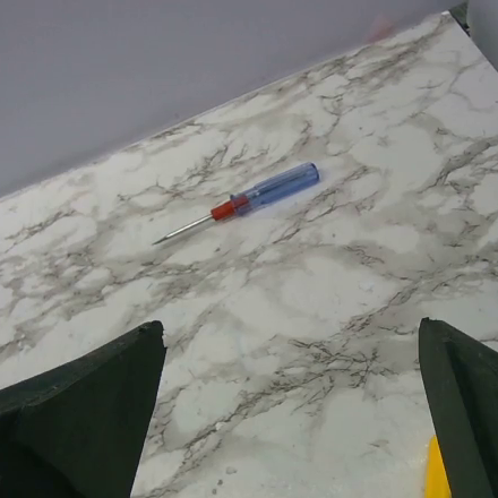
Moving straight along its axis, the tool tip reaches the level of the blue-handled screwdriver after 29.5 centimetres.
